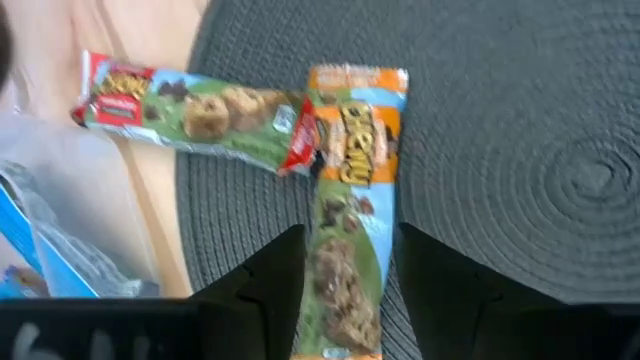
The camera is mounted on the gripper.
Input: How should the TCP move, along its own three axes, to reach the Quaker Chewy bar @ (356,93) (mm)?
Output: right by 4 millimeters, up by 45 millimeters and forward by 39 millimeters
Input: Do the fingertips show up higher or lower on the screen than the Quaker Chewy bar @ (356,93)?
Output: lower
